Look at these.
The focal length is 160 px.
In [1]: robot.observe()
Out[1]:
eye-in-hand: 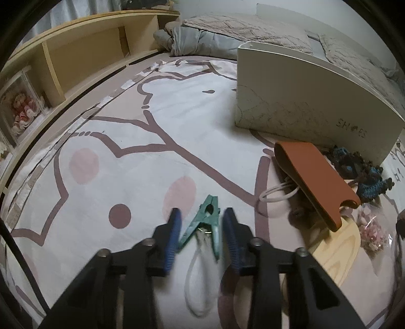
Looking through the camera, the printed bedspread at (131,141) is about 178 mm away.
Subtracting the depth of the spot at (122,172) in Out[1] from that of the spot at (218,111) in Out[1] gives 82 mm.
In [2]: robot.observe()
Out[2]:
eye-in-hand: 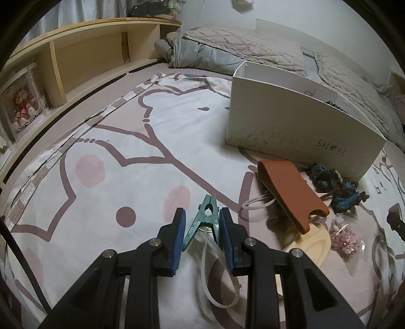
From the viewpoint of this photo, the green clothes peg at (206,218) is 113 mm away.
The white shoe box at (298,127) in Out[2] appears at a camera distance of 182 mm.
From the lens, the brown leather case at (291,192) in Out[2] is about 141 mm away.
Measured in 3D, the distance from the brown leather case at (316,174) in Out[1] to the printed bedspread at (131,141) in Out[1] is 202 mm.
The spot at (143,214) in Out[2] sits 147 mm from the camera.
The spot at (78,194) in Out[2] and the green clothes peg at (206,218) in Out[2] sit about 157 mm from each other.
